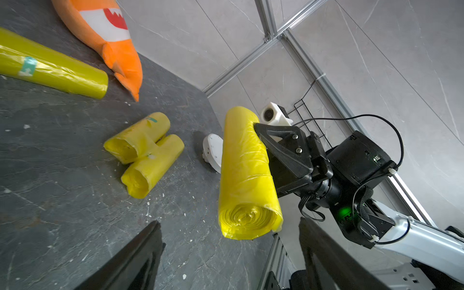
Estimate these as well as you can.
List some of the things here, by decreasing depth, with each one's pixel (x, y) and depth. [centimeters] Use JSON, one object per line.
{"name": "white plastic object", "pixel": [212, 154], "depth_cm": 47.2}
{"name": "orange shark plush toy", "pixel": [101, 25], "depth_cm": 30.9}
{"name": "white plastic object", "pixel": [277, 117], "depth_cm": 26.0}

